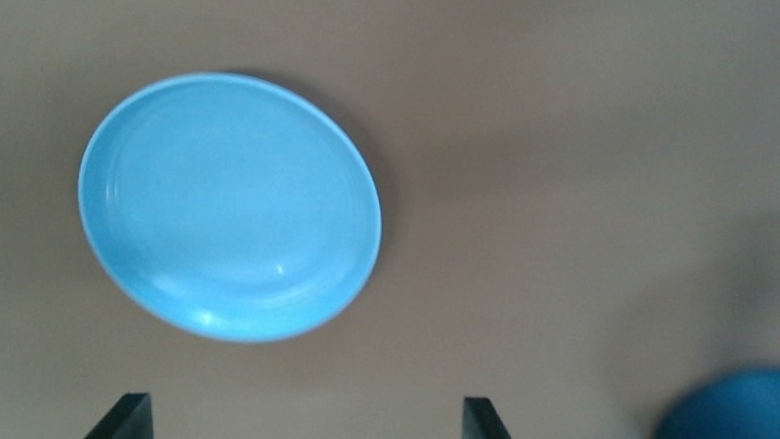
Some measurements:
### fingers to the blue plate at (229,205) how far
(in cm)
22.3 cm

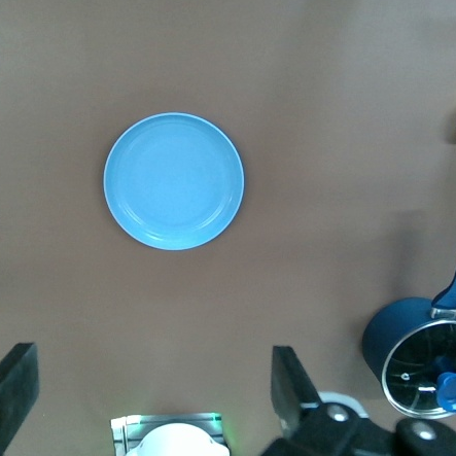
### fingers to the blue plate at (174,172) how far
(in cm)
43.5 cm

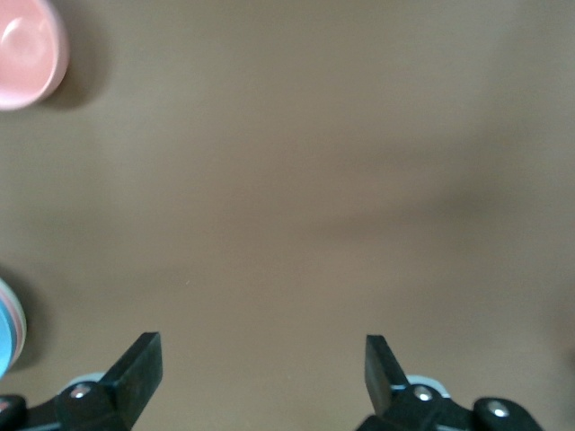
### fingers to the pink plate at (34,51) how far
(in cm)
44.0 cm

